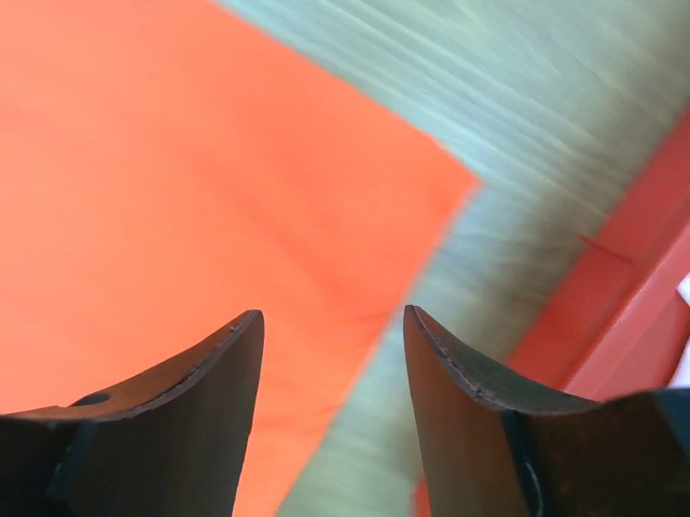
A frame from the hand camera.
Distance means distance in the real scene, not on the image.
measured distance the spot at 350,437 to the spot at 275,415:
0.05 m.
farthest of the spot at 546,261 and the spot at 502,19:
The spot at 546,261.
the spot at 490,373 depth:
0.09 m.
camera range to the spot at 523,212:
0.23 m.
